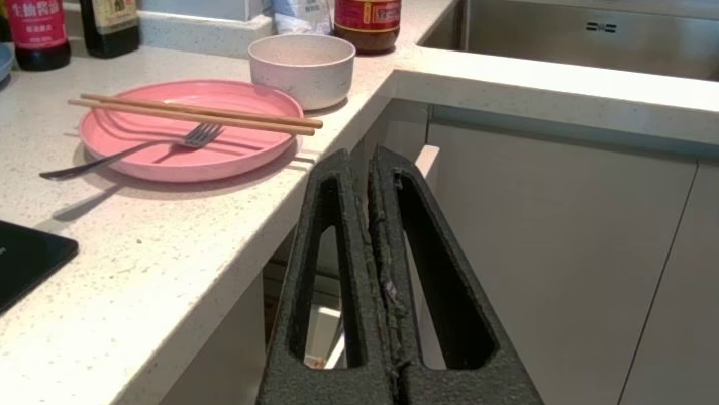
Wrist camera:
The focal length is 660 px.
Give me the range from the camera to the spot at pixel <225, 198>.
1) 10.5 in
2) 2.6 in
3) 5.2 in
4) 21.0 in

4

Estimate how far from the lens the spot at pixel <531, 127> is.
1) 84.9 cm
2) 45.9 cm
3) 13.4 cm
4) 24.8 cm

1

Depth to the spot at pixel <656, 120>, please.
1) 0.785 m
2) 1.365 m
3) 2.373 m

1

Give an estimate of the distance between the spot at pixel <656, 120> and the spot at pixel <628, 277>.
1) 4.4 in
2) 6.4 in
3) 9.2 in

3

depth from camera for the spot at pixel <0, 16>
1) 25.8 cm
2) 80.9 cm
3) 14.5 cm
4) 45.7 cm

2

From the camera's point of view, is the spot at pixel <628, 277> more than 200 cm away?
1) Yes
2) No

2

